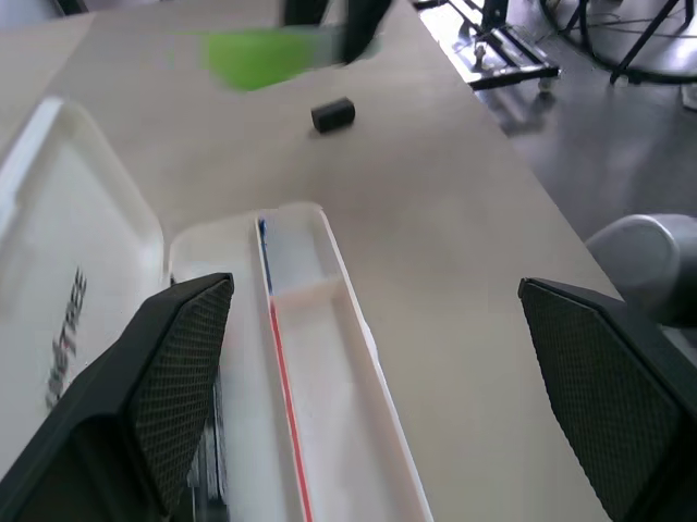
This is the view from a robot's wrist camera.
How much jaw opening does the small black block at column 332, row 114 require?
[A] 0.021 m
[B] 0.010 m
A
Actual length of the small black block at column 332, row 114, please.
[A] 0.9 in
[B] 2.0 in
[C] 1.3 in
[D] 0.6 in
C
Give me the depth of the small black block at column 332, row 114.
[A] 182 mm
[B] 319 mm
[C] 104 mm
B
